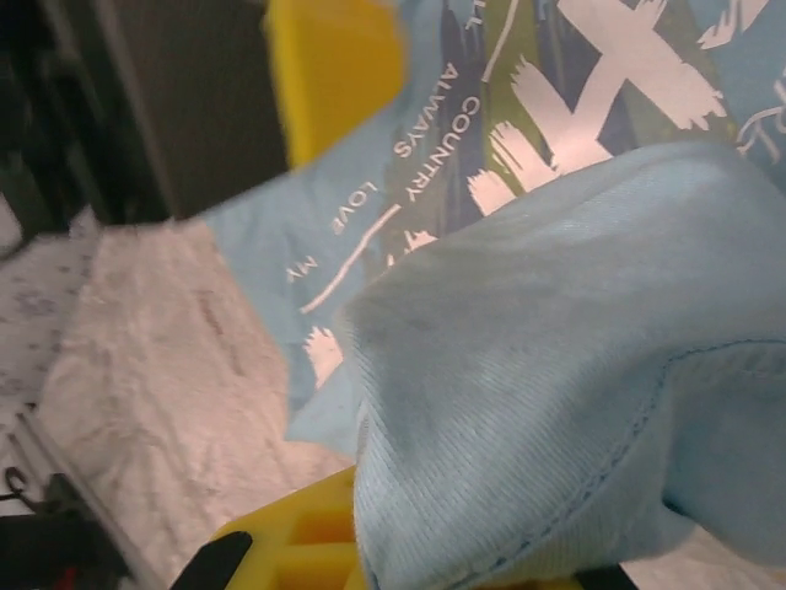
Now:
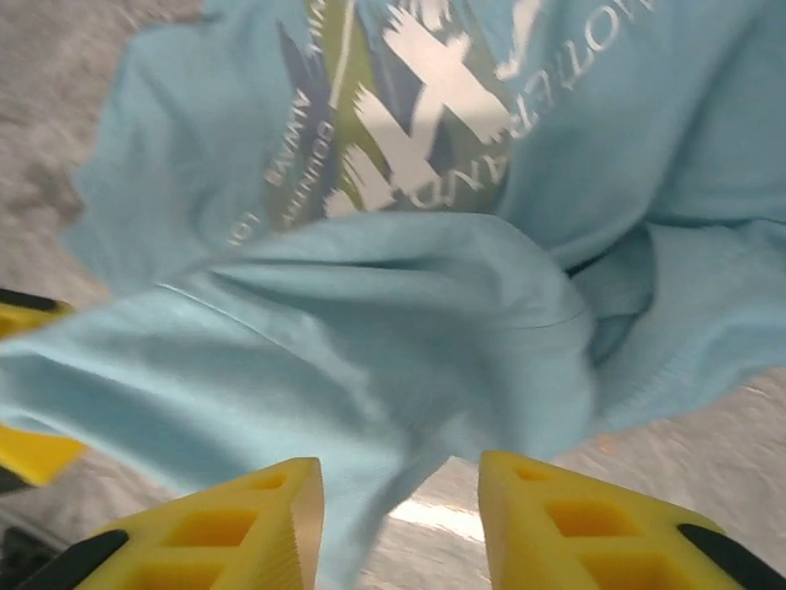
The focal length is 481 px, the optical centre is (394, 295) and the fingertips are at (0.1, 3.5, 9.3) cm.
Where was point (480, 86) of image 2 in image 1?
[677, 58]
